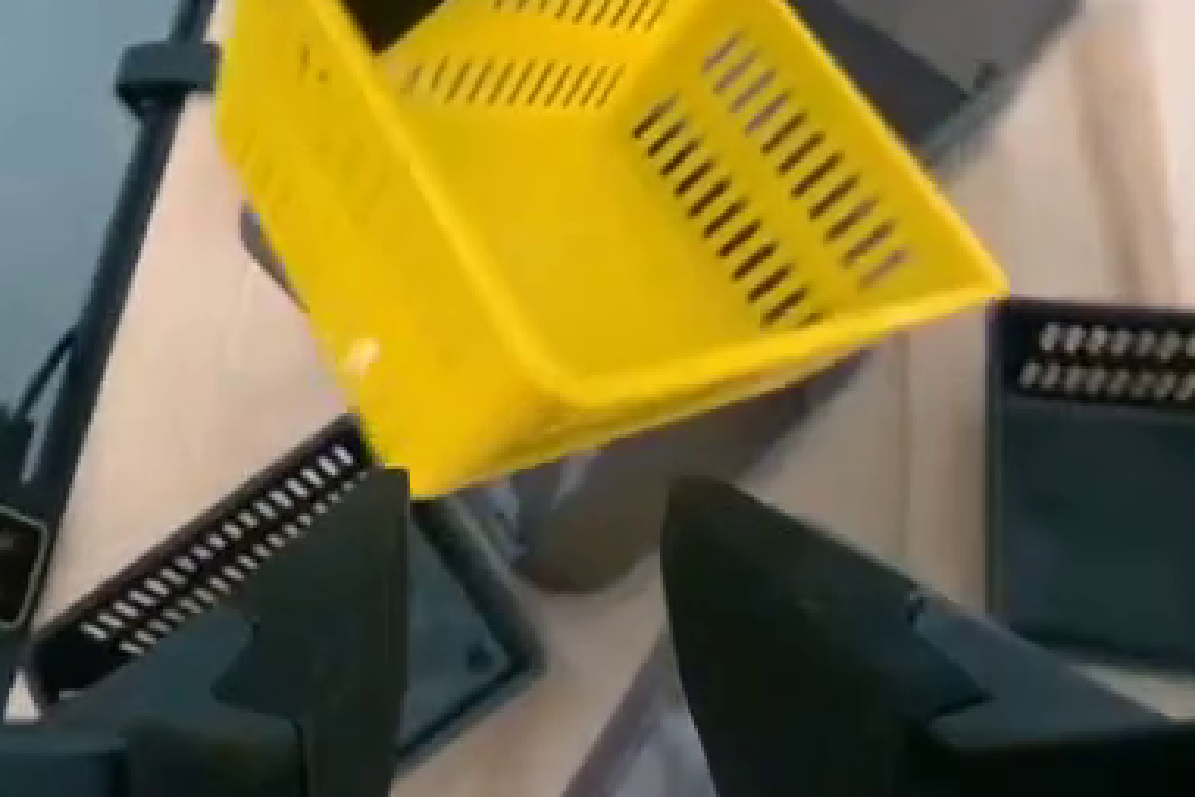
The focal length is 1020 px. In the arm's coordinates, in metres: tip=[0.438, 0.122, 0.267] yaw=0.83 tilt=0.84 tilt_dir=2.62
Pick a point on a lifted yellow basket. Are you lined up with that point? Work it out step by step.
Lifted yellow basket: pixel (586, 170)
Going straight down, the gripper lands at: (669, 732)
Error right in the image ≈ -0.004 m
Error up in the image ≈ 0.129 m
Image right, in the arm's axes = (cos(yaw), sin(yaw)) = (cos(0.83), sin(0.83)) = (0.675, 0.738)
Image up, in the arm's axes = (-sin(yaw), cos(yaw)) = (-0.738, 0.675)
Move = error right * image right + error up * image up = -0.004 * (0.675, 0.738) + 0.129 * (-0.738, 0.675) = (-0.098, 0.084) m
New position = tip + move = (0.438, 0.122) + (-0.098, 0.084) = (0.340, 0.206) m
Length of the move = sqrt((-0.098)^2 + 0.084^2) = 0.129 m
Lined up (within 0.02 m)? 0.129 >= 0.02, so no
